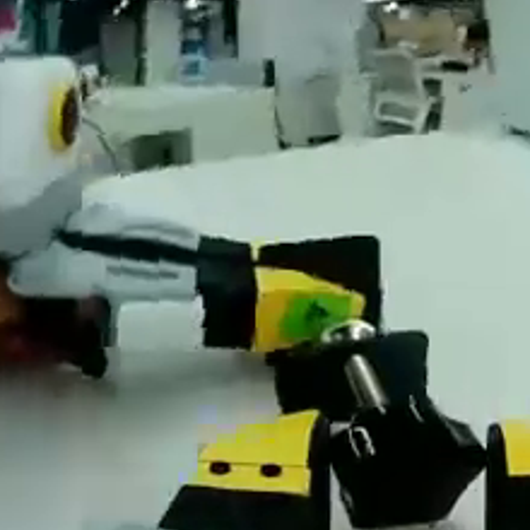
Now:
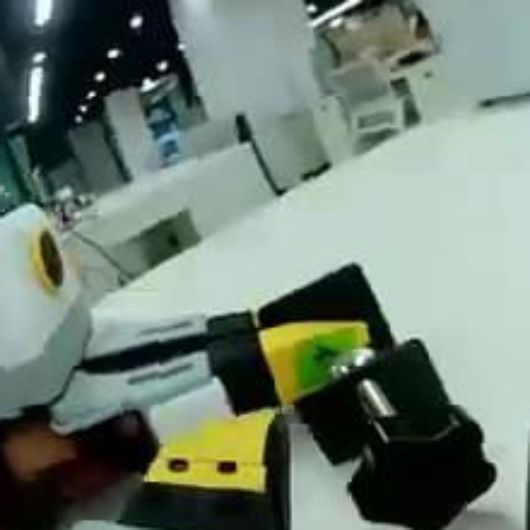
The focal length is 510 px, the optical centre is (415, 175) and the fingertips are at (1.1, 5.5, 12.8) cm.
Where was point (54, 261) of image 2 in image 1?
[70, 120]
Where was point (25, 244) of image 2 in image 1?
[50, 91]
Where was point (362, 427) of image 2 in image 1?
[343, 401]
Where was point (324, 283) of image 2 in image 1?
[336, 243]
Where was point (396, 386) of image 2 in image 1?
[390, 371]
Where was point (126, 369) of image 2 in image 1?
[108, 256]
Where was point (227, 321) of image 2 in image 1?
[221, 246]
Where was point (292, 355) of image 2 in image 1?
[285, 303]
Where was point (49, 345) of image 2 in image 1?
[35, 201]
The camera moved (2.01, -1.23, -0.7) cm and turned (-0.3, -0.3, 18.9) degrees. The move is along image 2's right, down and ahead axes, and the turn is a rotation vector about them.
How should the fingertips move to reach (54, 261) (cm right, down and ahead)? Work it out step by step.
In image 1: (70, 120)
Lens distortion: too large to triangulate
Estimated depth ≈ 16.1 cm
Right of the camera ≈ -14.2 cm
Down from the camera ≈ 3.4 cm
From the fingertips = (right, down, depth) - fingertips = (-14.2, 3.4, 16.1) - (1.1, 5.5, 12.8) = (-15.3, -2.1, 3.3) cm
Would closing now pinch that exact spot? no
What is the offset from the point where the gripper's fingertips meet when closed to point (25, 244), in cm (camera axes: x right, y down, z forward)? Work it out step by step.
In image 1: (50, 91)
Lens distortion: too large to triangulate
Estimated depth ≈ 14.5 cm
Right of the camera ≈ -14.3 cm
Down from the camera ≈ 2.5 cm
From the fingertips = (right, down, depth) - fingertips = (-14.3, 2.5, 14.5) - (1.1, 5.5, 12.8) = (-15.4, -3.0, 1.7) cm
Would closing now pinch that exact spot? no
